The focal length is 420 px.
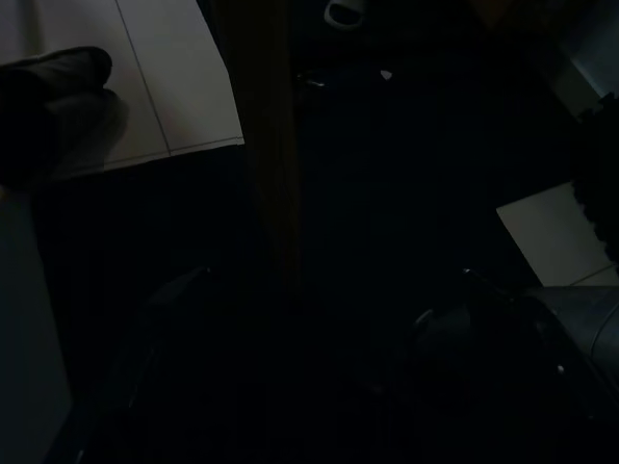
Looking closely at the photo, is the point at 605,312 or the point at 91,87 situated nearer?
the point at 605,312

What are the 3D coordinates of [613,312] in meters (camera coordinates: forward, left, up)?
(0.335, -0.247, -0.065)

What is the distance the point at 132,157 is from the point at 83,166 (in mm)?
90

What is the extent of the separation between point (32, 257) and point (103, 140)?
0.841ft

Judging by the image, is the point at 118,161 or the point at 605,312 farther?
the point at 118,161

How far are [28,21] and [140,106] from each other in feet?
1.004

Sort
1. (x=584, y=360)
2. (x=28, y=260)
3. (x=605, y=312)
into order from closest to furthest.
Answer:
(x=584, y=360), (x=605, y=312), (x=28, y=260)

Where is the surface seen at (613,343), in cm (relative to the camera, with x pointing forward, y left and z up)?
(32.3, -23.8, -8.7)

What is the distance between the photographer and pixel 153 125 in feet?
2.776

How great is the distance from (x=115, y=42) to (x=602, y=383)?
105.9cm

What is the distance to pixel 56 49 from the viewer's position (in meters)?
0.855

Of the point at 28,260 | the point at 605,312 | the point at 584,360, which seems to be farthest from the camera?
the point at 28,260

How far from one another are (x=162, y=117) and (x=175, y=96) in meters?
0.062

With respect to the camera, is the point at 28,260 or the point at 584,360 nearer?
the point at 584,360

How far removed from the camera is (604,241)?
994 millimetres

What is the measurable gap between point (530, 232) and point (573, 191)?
213 millimetres

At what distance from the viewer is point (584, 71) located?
1122 mm

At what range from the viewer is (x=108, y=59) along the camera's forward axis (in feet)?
2.673

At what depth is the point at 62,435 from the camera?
0.200 ft

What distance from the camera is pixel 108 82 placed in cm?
86.2

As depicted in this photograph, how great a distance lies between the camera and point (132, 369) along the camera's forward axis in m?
0.070

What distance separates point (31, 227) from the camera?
73.0 centimetres

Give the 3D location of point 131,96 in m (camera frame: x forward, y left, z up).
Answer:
(0.862, 0.373, 0.286)
